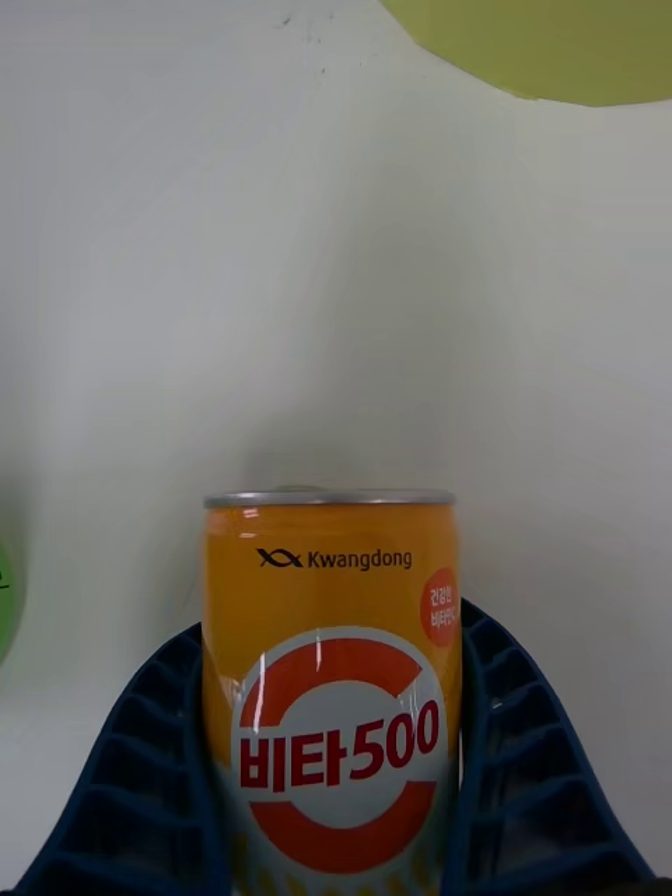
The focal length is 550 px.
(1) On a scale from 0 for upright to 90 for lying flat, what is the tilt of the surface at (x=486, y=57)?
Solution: 33°
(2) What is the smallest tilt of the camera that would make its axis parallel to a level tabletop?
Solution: 81°
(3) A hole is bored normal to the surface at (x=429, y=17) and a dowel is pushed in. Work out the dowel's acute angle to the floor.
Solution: 13°
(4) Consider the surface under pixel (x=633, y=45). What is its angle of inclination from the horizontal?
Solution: 23°
